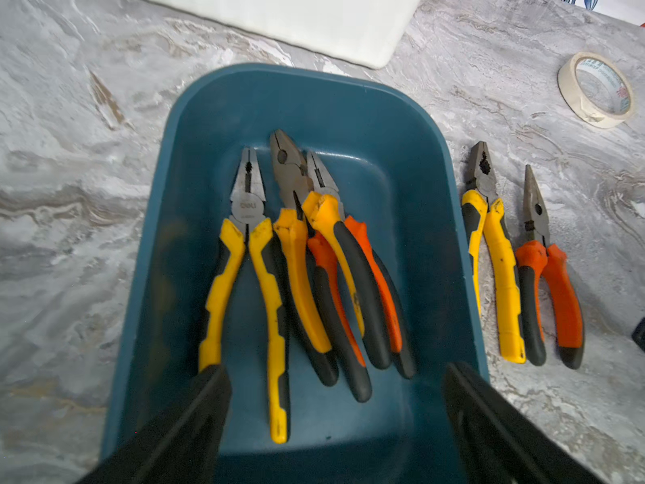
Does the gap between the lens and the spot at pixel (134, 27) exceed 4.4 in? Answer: yes
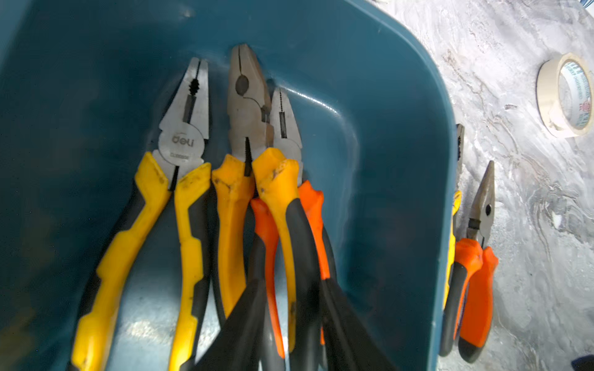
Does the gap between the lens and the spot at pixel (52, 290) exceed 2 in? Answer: yes
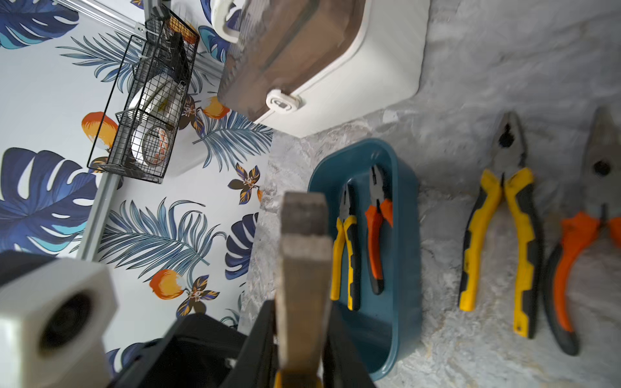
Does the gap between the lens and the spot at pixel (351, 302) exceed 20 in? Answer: no
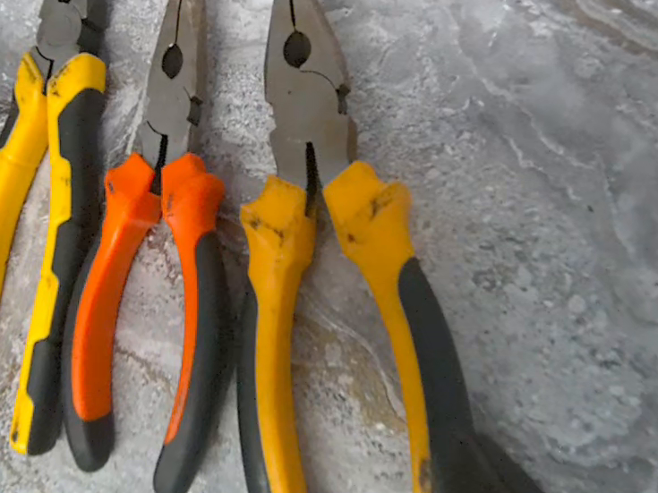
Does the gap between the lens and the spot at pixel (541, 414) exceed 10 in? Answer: no
